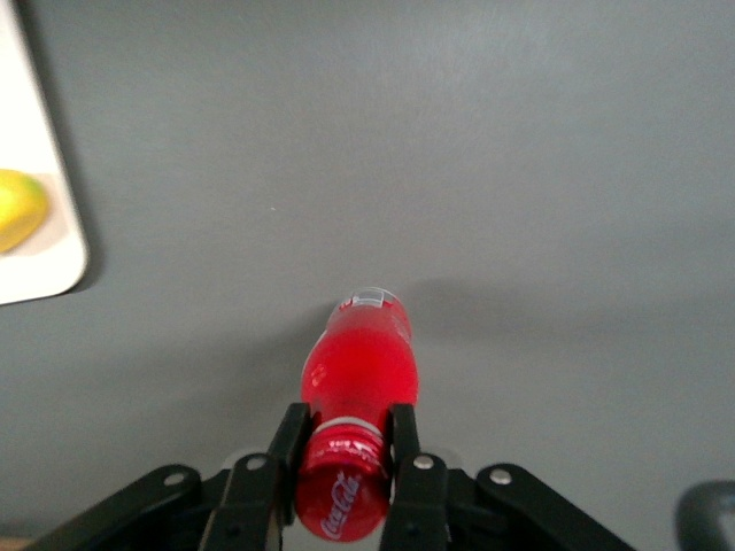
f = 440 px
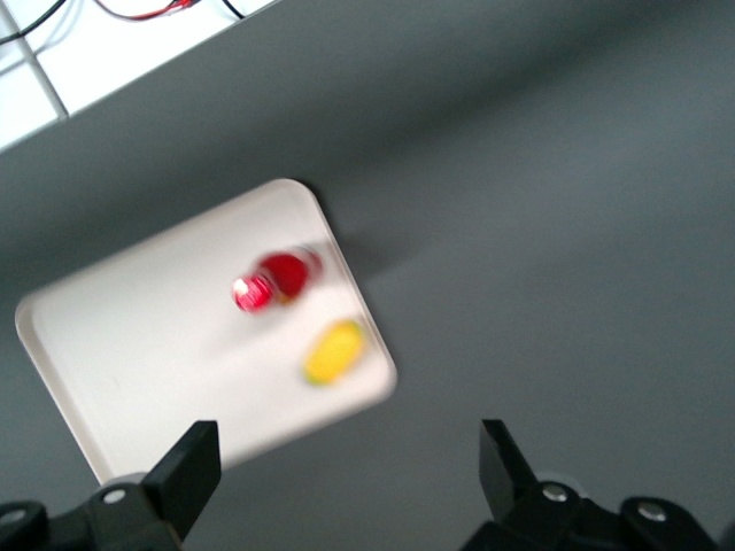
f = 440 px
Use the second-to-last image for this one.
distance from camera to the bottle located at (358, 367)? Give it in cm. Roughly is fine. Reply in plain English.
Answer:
17 cm from the camera.
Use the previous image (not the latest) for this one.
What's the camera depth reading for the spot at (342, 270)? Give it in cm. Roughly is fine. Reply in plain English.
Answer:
Roughly 37 cm from the viewpoint.
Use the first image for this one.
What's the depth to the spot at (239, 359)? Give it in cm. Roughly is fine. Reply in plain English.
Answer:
I'd estimate 38 cm.
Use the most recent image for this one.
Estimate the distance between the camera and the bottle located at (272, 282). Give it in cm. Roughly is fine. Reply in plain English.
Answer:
The camera is 45 cm from the bottle located at (272, 282).
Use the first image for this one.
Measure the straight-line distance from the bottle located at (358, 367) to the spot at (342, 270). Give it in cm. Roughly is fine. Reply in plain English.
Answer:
The distance is about 20 cm.
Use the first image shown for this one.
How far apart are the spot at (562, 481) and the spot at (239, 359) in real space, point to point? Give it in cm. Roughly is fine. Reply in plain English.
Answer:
They're about 32 cm apart.
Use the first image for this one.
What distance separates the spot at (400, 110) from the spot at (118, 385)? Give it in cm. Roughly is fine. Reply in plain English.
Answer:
33 cm or so.
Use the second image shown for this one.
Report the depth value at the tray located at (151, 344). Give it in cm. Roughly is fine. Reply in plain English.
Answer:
Roughly 52 cm.
